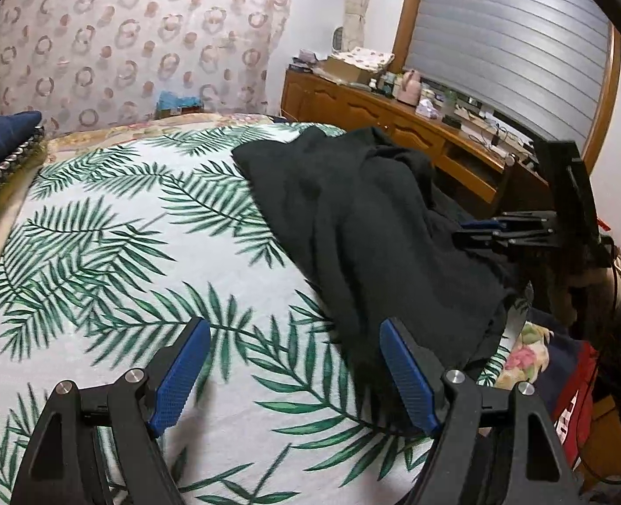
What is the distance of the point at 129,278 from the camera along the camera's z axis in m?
0.161

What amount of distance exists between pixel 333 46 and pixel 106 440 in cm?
260.5

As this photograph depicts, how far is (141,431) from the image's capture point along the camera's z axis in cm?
4.7

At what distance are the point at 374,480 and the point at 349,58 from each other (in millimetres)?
2098

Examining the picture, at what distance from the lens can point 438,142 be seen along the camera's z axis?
1131 millimetres

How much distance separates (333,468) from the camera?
0.361 ft

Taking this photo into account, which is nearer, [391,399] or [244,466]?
[244,466]

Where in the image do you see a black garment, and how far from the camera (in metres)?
(371, 239), 0.181 metres

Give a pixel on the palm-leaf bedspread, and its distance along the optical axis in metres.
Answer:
(134, 274), 0.165 metres

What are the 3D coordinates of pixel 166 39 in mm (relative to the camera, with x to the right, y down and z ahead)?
(-941, -1449, 1217)

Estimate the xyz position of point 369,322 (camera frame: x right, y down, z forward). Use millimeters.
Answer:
(36, 42, 158)

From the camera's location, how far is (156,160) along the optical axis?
0.903 ft

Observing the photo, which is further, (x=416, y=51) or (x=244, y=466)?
(x=416, y=51)

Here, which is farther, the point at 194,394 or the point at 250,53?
the point at 250,53

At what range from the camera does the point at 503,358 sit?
18.9 centimetres

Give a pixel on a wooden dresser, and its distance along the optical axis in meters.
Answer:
(411, 120), 1.211 meters

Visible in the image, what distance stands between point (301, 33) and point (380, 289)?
93.46 inches

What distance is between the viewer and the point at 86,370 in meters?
0.105

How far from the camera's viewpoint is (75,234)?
0.170 meters

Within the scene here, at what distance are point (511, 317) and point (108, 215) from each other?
41.8cm
